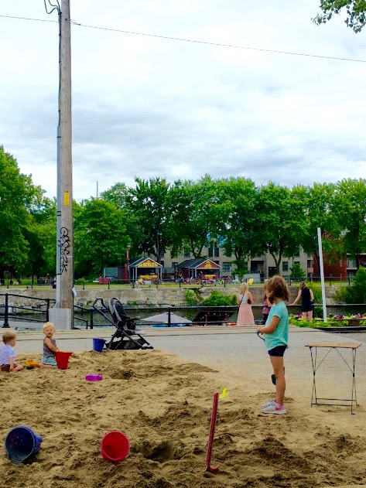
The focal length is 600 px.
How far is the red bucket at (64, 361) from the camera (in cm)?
1012.5
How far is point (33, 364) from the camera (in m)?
10.156
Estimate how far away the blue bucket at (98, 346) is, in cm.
1213.3
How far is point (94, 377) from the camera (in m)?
9.148
